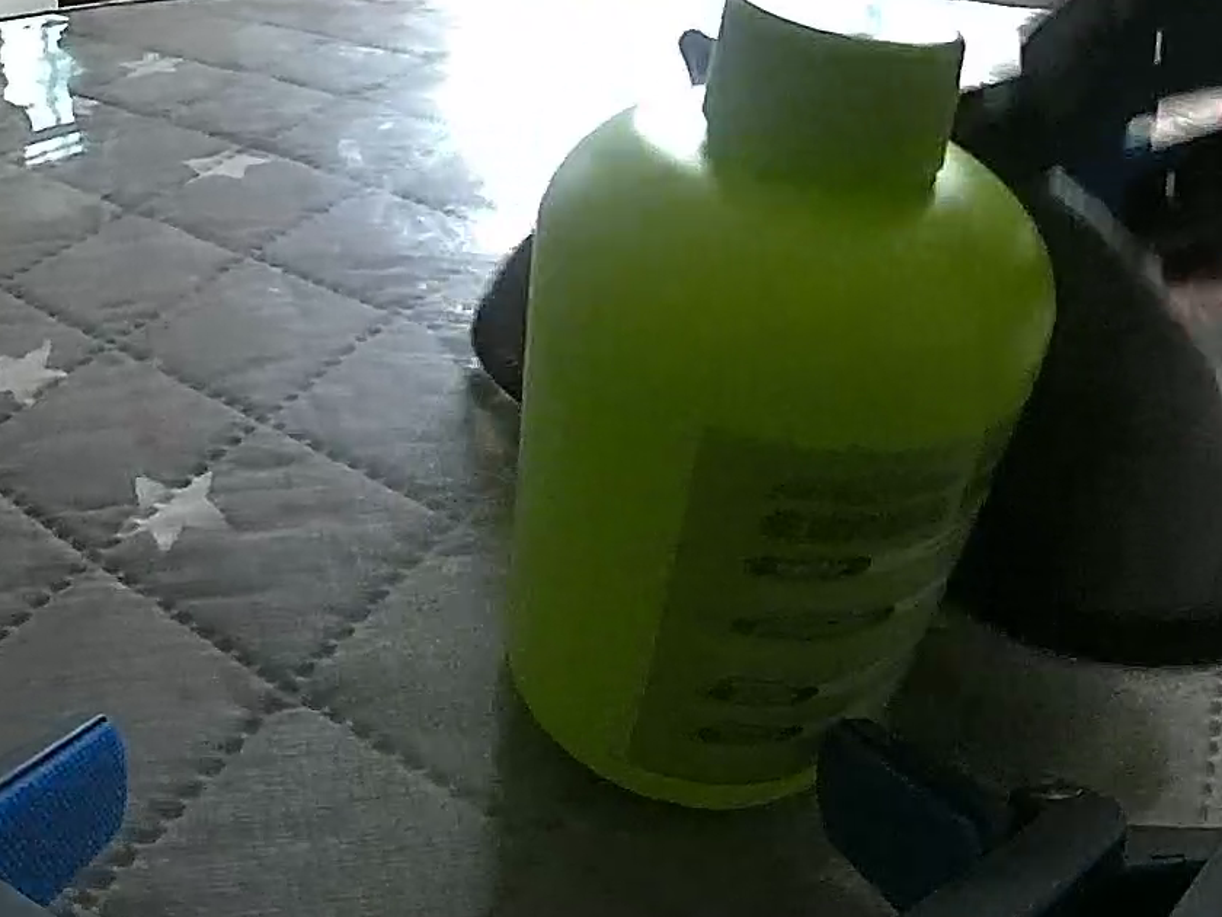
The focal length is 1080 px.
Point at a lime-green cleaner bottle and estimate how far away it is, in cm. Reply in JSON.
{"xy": [790, 313], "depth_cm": 10.5}
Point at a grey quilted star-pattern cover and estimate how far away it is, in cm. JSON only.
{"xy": [38, 379], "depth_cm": 25.0}
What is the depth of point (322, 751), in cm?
17.3
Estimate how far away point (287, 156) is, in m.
0.347
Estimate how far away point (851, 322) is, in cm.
10.4
